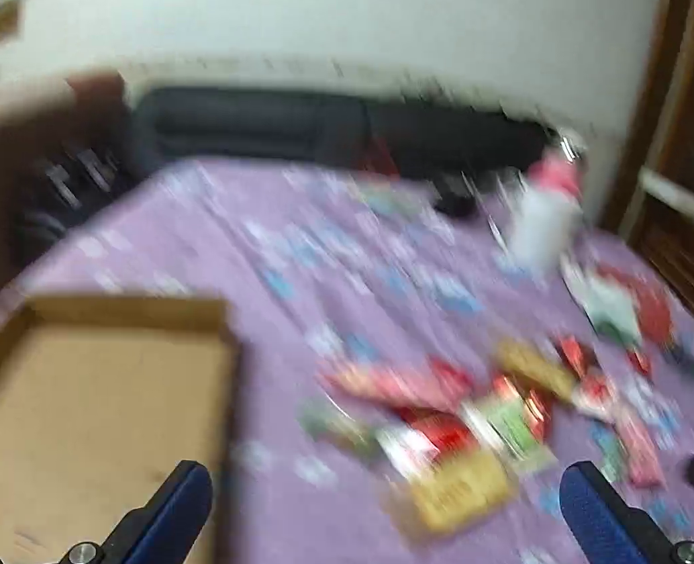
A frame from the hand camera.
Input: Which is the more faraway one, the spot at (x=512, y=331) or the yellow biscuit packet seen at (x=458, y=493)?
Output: The spot at (x=512, y=331).
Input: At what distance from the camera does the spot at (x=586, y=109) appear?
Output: 1.582 meters.
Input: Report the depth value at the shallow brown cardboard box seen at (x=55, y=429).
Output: 0.214 meters.
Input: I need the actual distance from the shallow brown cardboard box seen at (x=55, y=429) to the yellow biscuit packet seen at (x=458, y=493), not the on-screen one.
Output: 0.266 meters.
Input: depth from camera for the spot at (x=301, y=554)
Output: 0.181 meters.
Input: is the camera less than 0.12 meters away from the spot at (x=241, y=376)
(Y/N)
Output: N.
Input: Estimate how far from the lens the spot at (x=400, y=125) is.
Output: 1.482 meters.
